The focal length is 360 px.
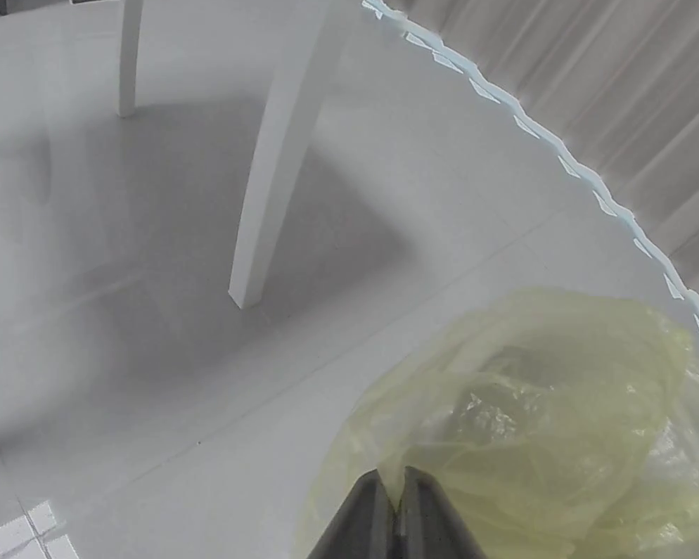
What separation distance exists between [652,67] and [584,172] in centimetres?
42.5

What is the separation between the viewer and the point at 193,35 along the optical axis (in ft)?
2.30

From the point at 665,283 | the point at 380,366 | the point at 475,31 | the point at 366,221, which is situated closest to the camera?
the point at 380,366

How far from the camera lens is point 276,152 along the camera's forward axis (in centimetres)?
23.4

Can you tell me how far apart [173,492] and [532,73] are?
4.955ft

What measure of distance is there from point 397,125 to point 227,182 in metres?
0.44

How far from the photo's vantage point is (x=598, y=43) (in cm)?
88.7

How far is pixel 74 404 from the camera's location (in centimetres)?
26.6

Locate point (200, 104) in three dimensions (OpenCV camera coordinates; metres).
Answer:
(-0.254, -0.292, 0.560)

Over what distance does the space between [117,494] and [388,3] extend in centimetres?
183.8

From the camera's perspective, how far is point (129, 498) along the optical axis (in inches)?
9.57

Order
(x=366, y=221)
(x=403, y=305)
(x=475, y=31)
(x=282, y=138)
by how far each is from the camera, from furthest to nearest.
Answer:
(x=475, y=31) > (x=366, y=221) > (x=403, y=305) > (x=282, y=138)

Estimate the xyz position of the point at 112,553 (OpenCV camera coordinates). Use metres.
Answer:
(-0.189, 0.209, 0.214)

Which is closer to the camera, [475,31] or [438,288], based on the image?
[438,288]

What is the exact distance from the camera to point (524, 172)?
2.931ft

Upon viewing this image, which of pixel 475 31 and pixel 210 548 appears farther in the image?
pixel 475 31

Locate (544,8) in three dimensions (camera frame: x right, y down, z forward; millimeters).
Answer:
(646, -940, 962)

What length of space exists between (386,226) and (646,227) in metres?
1.05

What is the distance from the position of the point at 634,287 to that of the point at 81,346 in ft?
3.64

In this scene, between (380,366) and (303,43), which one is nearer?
(303,43)

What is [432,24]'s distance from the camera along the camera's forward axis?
1.30m

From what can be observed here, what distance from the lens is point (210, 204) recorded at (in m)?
0.45

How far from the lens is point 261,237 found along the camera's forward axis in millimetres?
297
